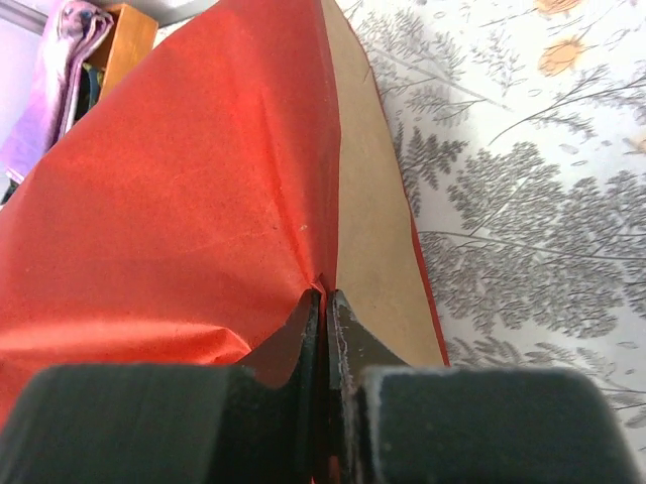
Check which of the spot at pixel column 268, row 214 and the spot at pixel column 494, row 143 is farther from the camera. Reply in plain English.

The more distant is the spot at pixel column 494, row 143.

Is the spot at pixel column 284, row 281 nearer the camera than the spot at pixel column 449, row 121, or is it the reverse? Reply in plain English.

Going with the spot at pixel column 284, row 281.

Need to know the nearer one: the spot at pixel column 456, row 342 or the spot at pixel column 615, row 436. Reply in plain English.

the spot at pixel column 615, row 436

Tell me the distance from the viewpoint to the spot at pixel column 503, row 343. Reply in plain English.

The camera is 21.4 centimetres from the spot at pixel column 503, row 343.

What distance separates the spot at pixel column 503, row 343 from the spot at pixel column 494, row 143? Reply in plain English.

Around 11.4 centimetres, point to point.

